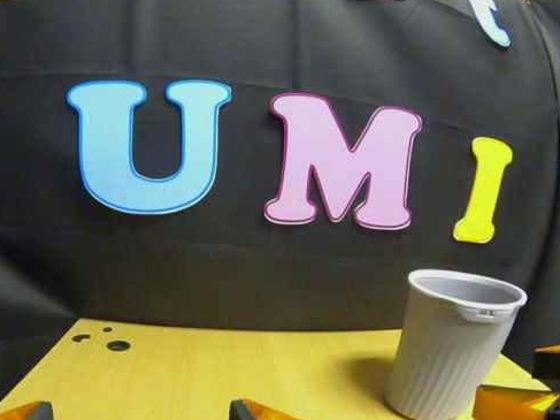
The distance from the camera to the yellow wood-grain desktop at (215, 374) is 592 millimetres.
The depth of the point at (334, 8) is 631 millimetres.
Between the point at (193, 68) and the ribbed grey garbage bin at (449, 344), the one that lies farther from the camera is the point at (193, 68).
